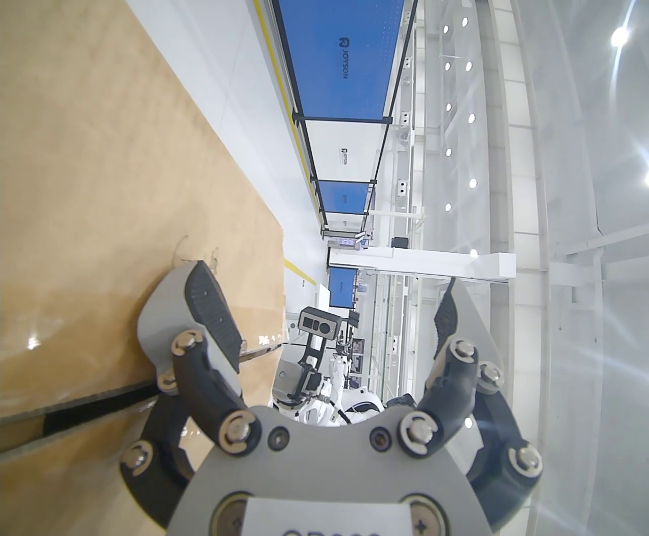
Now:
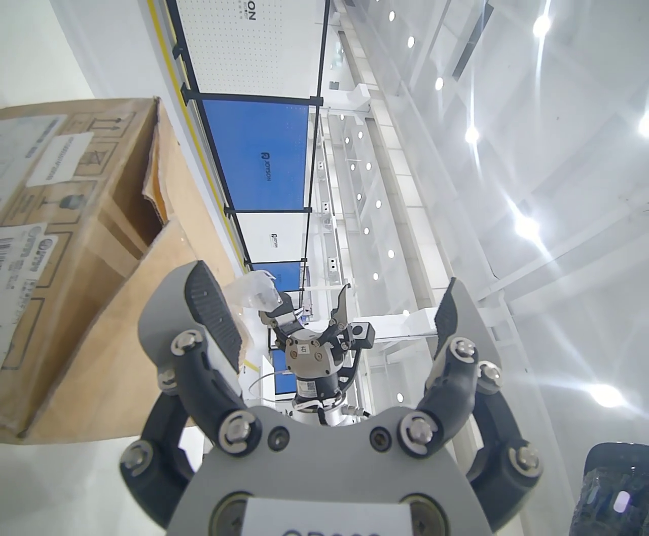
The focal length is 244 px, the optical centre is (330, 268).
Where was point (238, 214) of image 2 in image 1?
[307, 122]
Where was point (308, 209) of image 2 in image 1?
[388, 119]
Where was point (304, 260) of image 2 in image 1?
[373, 181]
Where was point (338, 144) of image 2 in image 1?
[433, 34]
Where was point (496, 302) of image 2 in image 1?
[589, 260]
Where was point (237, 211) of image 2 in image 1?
[306, 118]
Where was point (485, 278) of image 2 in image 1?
[585, 230]
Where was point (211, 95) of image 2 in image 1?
out of view
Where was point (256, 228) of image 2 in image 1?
[326, 139]
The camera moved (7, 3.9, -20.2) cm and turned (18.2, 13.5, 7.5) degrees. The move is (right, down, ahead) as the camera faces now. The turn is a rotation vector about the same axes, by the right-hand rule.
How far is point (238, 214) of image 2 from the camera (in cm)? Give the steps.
In image 1: (307, 122)
Lens distortion: small
Without the rotation = (307, 122) rotated by (-18.2, -13.5, -7.5) degrees = (240, 215)
Shift in x = 240 − 238 = 2 px, too small to triangulate
Depth ≈ 334.7 cm
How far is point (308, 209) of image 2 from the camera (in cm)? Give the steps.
In image 1: (388, 119)
Lens distortion: small
Without the rotation = (388, 119) rotated by (-18.2, -13.5, -7.5) degrees = (313, 211)
Shift in x = 313 − 308 = 5 px, too small to triangulate
Depth ≈ 337.2 cm
